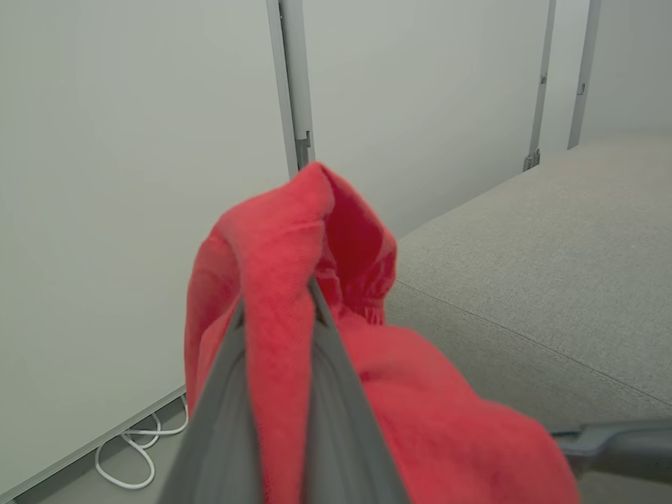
Estimate depth: the spot at column 555, row 55. Use mm.
1362 millimeters
What's the spatial distance between the spot at column 603, row 441 and the spot at column 93, row 433? Use mm.
776 millimeters
I'd like the distance from the camera to the spot at column 300, row 133. Use mm.
761 millimeters
Is it the case that the spot at column 603, row 441 lies farther from the camera than the spot at column 509, row 334? (Y/N)
N
Between the spot at column 168, row 389 and the spot at column 309, row 307, which is nearer the lens?
The spot at column 309, row 307
What's the depth of the spot at column 93, row 433 in this frame? Use mm.
621 millimeters
Measure the straight-line distance from the spot at column 509, row 334 to the spot at column 300, row 133. Use mm.
534 millimeters
